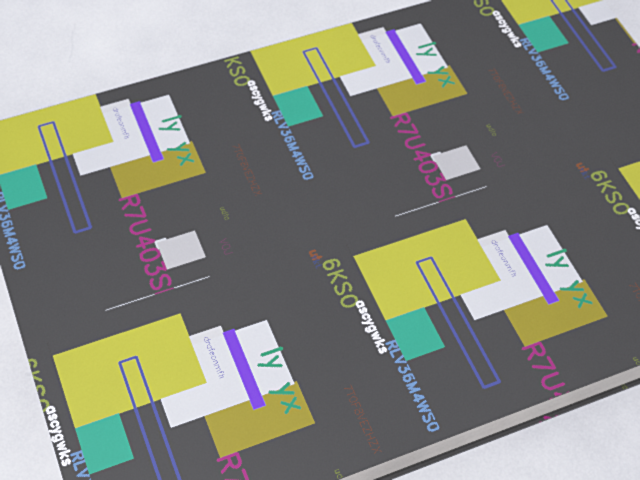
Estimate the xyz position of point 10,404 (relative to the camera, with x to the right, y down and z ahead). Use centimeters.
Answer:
(-8.4, 4.4, 29.9)

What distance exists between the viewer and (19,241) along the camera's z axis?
1.018ft

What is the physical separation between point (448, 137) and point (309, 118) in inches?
1.68

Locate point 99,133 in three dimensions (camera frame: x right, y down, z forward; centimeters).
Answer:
(-6.6, -3.2, 33.3)

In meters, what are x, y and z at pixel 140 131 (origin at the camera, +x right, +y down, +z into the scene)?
(-0.054, -0.033, 0.334)

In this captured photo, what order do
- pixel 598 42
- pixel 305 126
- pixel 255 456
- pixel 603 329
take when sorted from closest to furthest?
pixel 255 456
pixel 603 329
pixel 305 126
pixel 598 42

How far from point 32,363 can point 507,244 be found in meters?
0.134

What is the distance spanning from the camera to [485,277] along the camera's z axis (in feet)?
1.008

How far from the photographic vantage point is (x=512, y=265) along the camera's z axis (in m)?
0.310

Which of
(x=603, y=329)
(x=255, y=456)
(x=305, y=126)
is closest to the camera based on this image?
(x=255, y=456)

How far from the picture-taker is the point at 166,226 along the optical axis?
1.032 feet

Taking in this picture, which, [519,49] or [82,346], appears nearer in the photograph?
[82,346]

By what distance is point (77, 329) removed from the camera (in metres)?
0.295

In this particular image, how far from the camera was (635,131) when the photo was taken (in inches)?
13.31

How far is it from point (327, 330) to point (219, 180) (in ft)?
0.193

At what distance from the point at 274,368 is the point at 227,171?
66 mm

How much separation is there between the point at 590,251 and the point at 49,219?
0.154 meters

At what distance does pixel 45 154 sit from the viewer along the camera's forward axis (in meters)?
0.328

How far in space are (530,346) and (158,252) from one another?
10.5 centimetres

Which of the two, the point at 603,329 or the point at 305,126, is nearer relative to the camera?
the point at 603,329

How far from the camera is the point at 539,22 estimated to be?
1.191 ft

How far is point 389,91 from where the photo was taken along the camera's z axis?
0.345 m
